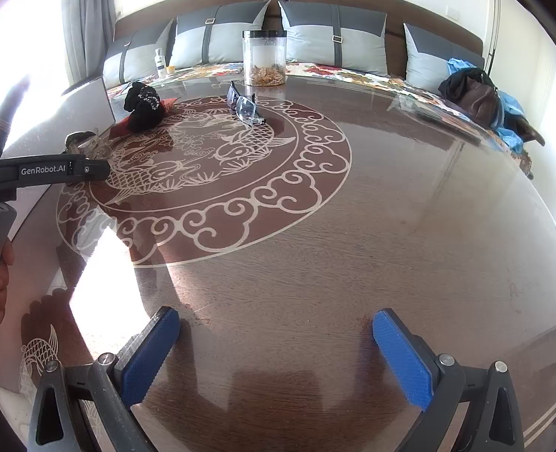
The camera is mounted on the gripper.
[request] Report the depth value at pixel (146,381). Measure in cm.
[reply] around 6.2 centimeters
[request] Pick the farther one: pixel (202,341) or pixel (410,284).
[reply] pixel (410,284)
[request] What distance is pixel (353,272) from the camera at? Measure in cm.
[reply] around 12.8 centimeters
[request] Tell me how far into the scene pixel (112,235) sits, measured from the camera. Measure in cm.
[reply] around 14.4 centimeters
